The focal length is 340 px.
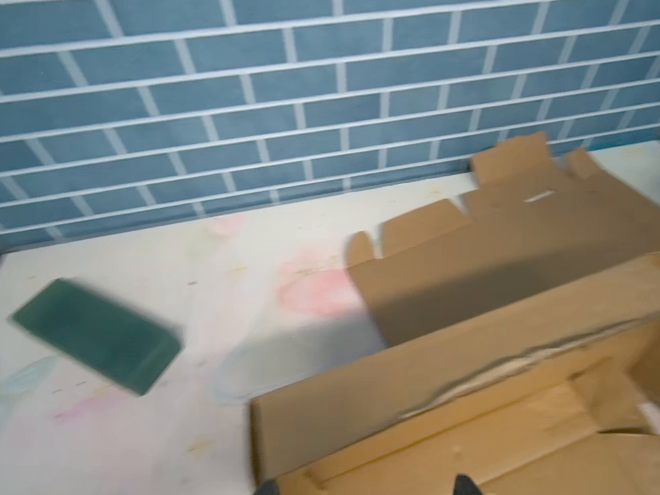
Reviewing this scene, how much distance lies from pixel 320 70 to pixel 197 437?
1.449ft

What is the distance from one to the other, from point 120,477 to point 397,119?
0.545 m

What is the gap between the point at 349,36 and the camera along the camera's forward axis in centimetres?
46.8

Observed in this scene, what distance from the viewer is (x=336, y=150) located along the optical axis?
0.570 meters

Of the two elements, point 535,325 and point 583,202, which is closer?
point 535,325

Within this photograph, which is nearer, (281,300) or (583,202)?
(281,300)

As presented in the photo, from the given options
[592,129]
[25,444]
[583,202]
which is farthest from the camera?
[592,129]

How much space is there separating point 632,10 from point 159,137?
27.33 inches

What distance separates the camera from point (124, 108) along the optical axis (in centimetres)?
48.8

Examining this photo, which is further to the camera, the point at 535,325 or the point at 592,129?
the point at 592,129

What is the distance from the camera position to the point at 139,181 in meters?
0.556

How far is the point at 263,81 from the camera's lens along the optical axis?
1.607ft

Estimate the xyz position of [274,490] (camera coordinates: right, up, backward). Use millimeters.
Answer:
(-14, -59, -83)

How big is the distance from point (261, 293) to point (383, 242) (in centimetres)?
18.0

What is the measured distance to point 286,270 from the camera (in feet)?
1.552

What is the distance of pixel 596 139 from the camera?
633 millimetres

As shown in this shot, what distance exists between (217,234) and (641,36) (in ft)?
2.322

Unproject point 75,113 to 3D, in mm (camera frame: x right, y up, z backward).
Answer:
(-314, 152, -484)

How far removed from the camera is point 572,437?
0.932ft

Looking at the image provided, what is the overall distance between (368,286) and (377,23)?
0.312 m

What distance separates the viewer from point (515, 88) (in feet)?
1.793

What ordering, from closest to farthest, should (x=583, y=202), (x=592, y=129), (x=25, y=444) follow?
(x=25, y=444)
(x=583, y=202)
(x=592, y=129)

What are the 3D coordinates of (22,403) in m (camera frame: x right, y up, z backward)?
(-0.331, -0.159, -0.383)
